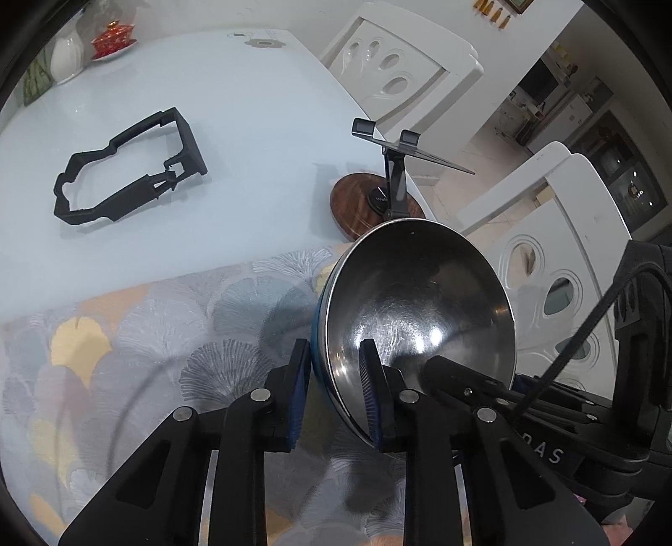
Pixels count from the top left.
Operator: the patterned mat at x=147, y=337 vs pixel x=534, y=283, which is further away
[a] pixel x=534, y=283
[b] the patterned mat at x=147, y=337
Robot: [a]
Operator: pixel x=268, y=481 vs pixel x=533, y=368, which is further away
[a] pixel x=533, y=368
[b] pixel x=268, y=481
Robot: [a]
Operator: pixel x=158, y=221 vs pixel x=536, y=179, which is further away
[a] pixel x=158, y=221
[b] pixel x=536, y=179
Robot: [b]
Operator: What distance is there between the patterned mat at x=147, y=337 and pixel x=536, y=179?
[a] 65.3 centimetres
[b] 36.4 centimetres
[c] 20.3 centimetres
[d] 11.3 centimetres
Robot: [b]
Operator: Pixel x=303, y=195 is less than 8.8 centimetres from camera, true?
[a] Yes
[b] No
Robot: [b]
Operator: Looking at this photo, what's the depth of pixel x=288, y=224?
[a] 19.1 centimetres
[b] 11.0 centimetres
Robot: [a]
